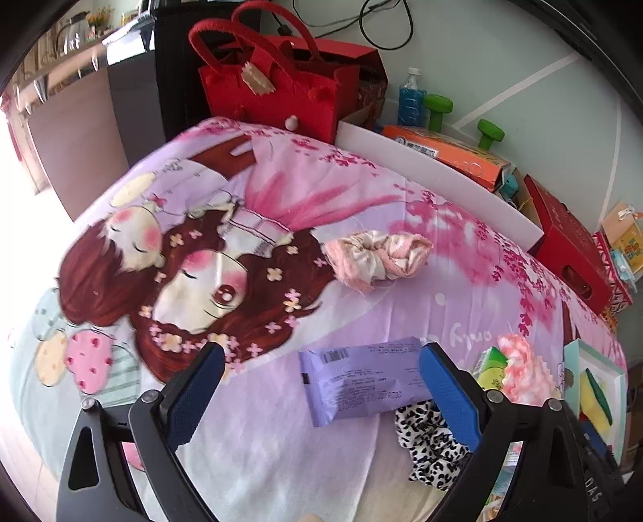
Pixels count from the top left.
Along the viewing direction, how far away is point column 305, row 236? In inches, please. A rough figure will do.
Roughly 10in from the viewpoint.

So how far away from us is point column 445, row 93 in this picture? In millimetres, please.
Point column 445, row 93 sits about 437mm away.

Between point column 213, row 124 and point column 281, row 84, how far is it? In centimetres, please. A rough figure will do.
Estimated: 13cm.

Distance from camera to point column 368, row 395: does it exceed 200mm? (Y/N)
N

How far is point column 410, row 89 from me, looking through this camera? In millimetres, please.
437mm or so.

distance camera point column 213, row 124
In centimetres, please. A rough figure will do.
That's 34cm.

